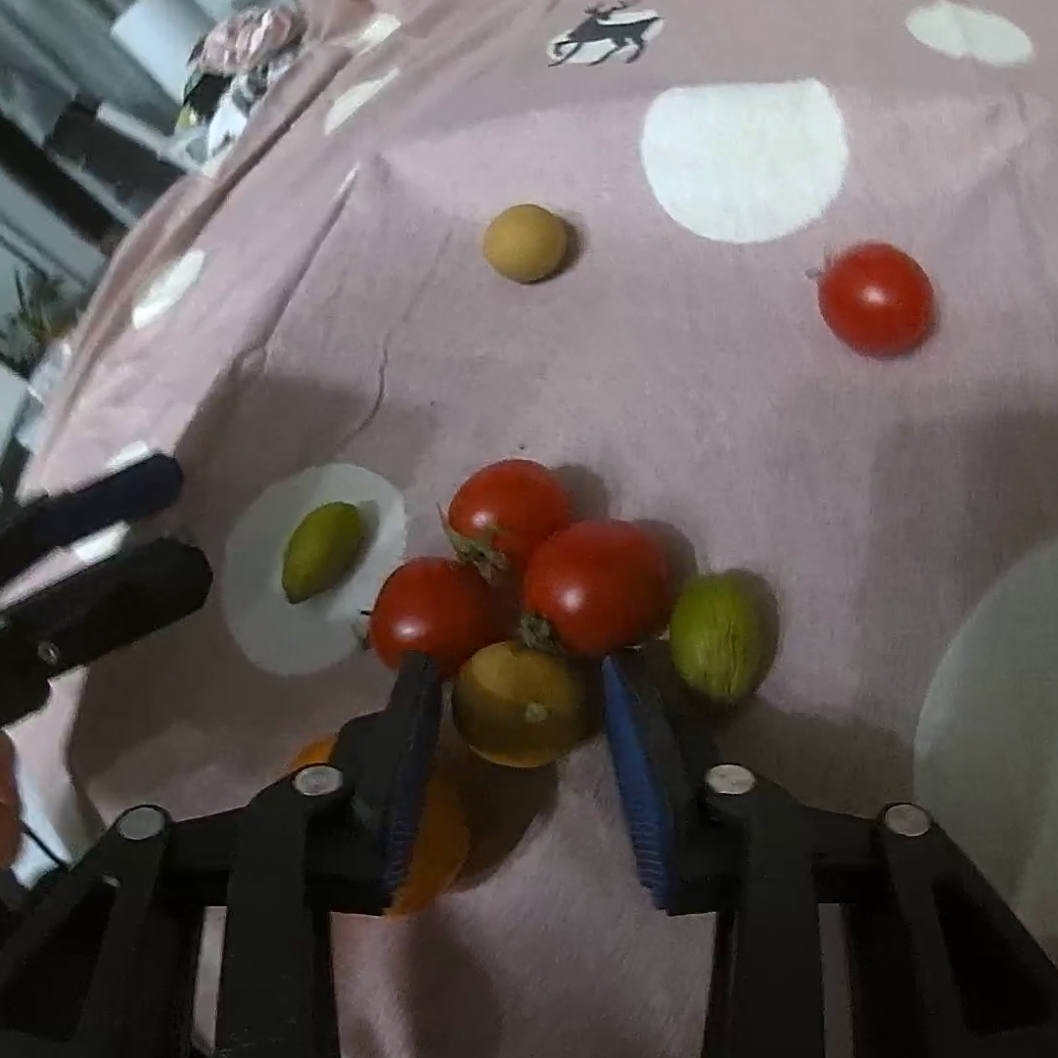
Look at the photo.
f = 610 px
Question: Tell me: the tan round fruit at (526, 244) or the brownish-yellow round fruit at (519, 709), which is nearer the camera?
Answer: The brownish-yellow round fruit.

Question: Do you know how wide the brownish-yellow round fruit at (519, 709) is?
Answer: Approx. 2.5 centimetres.

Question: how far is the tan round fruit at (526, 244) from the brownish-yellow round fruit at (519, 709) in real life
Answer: Approx. 14.1 centimetres.

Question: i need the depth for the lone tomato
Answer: Approx. 11.5 centimetres.

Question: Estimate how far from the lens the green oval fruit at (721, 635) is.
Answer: Approx. 10.7 centimetres.

